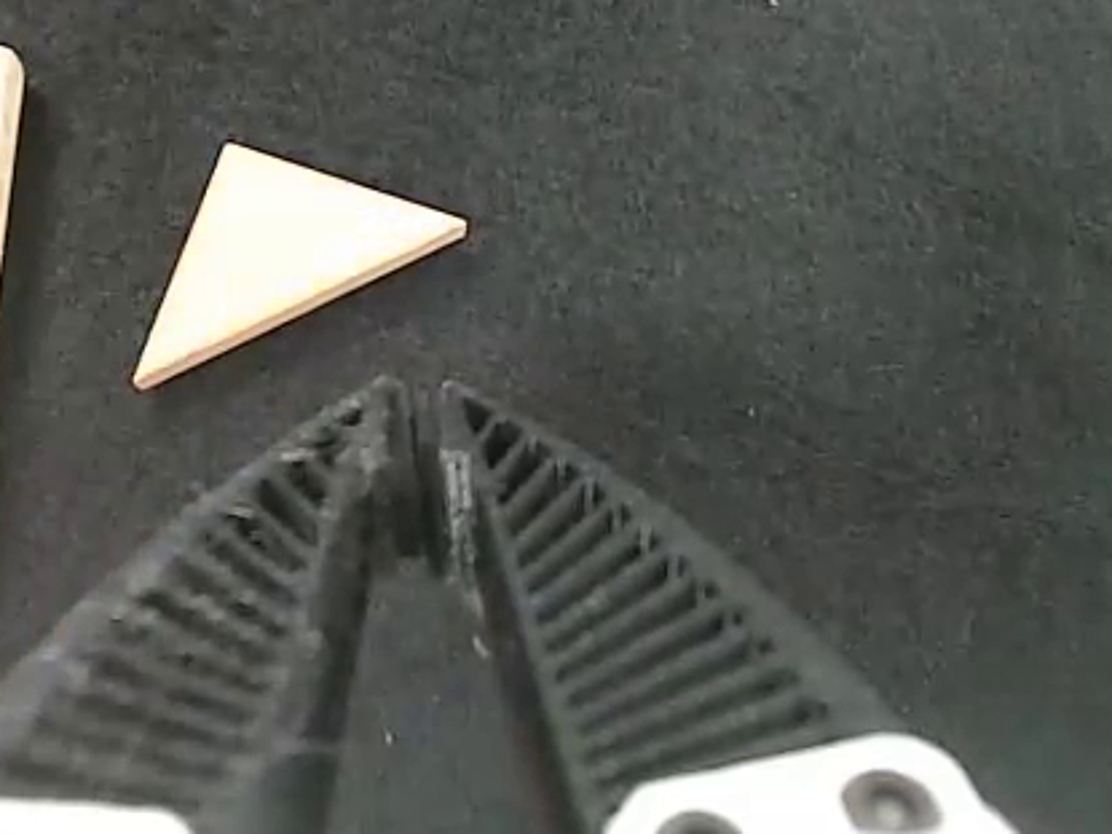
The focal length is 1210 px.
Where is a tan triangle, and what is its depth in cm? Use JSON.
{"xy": [296, 256], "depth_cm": 16.6}
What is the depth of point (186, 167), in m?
0.173
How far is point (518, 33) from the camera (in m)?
0.188
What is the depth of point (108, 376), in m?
0.164
